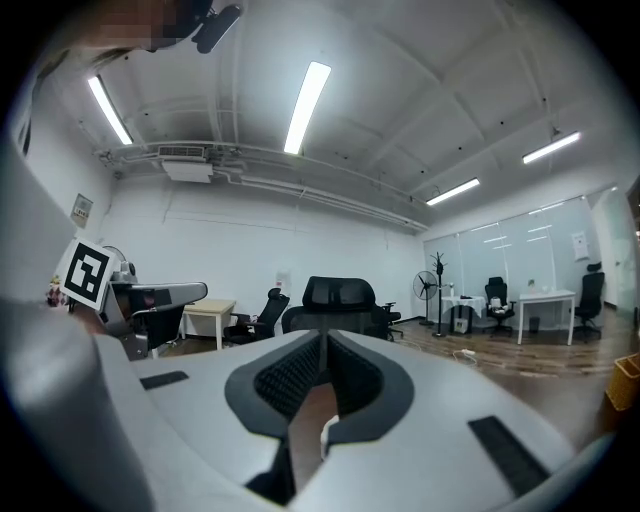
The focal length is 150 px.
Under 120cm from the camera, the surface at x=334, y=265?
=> no
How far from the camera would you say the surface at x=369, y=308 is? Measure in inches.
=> 28.2in
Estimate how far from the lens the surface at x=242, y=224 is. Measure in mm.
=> 2558mm
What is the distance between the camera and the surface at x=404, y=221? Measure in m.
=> 3.546m
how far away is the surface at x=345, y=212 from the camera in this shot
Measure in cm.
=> 342.4cm
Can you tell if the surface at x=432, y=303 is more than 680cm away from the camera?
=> no
